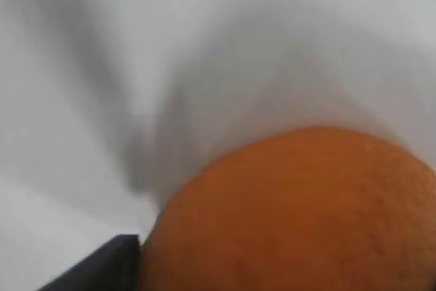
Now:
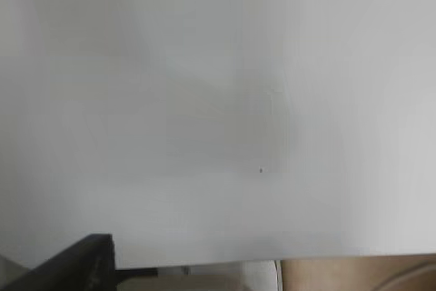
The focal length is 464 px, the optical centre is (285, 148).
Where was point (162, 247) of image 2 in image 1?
out of view
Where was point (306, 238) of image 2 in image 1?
out of view
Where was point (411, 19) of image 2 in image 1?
out of view
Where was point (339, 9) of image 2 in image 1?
out of view
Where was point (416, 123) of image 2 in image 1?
out of view
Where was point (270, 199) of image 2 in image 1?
out of view
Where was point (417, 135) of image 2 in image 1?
out of view
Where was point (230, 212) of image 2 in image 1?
out of view
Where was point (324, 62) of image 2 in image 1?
out of view
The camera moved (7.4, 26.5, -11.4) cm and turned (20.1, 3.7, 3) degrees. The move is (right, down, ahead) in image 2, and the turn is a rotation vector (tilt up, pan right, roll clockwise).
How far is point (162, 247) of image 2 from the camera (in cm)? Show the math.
Same point in image 1: out of view, so can't triangulate
Estimated depth: about 29.9 cm
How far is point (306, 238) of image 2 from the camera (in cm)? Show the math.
Same point in image 1: out of view, so can't triangulate
Estimated depth: about 29.5 cm
